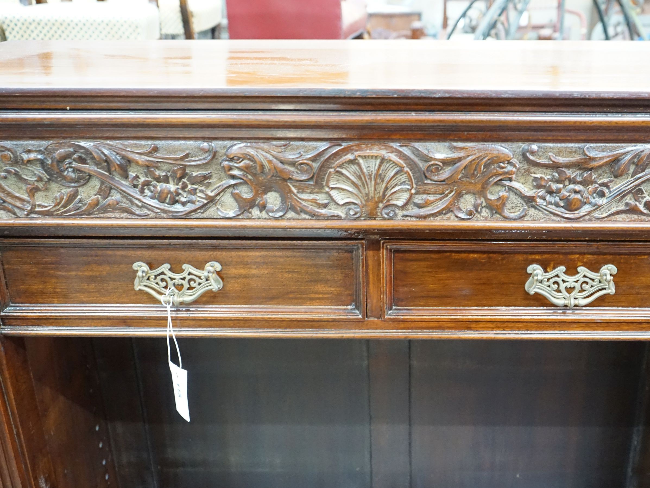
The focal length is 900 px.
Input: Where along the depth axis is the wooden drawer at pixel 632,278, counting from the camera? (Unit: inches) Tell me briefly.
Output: 41.6 inches from the camera.
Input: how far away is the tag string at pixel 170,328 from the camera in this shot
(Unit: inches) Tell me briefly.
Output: Depth: 42.4 inches.
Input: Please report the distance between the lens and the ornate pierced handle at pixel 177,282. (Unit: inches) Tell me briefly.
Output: Somewhere near 42.0 inches.
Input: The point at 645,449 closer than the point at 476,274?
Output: No
